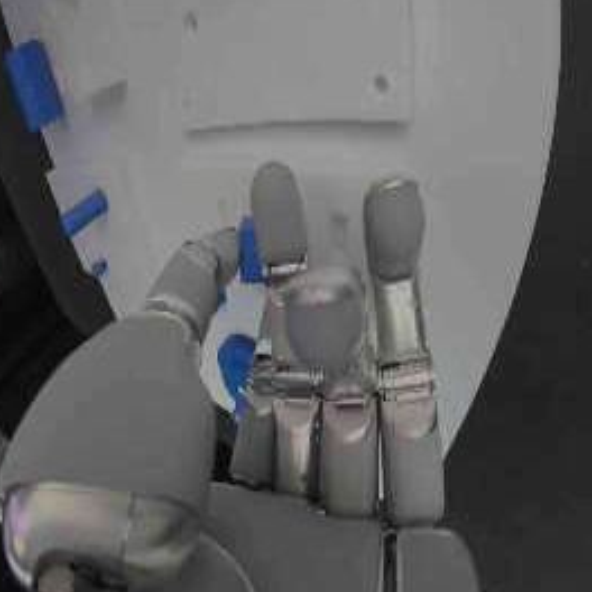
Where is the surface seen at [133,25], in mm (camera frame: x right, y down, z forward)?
(-80, -119, 125)

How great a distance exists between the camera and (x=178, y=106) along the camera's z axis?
0.14 metres

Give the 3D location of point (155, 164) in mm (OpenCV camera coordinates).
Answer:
(-86, -69, 174)

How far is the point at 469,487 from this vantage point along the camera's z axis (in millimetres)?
190

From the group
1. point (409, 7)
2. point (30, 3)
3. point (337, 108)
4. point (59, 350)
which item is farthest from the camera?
point (59, 350)

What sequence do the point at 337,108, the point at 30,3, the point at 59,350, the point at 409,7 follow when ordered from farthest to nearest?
the point at 59,350 > the point at 30,3 > the point at 337,108 > the point at 409,7

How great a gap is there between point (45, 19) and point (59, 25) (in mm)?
60

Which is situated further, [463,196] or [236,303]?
[236,303]

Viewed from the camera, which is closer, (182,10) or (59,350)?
(182,10)

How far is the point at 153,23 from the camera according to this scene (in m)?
0.12

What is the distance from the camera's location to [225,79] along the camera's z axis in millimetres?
118

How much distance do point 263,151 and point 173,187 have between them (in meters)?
0.07

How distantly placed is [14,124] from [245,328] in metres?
0.37

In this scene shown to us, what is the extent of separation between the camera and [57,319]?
3.524 feet

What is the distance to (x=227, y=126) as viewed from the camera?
5.46 inches

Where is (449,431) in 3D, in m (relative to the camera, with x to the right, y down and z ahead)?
(0.092, 0.061, 0.165)

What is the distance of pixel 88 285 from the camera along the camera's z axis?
14.38 inches

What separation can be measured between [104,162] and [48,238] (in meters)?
0.32

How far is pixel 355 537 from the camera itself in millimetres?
72

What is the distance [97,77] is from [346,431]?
0.608 feet

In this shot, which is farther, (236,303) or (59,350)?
(59,350)

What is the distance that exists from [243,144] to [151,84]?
6.4cm

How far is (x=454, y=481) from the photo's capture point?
0.643 feet
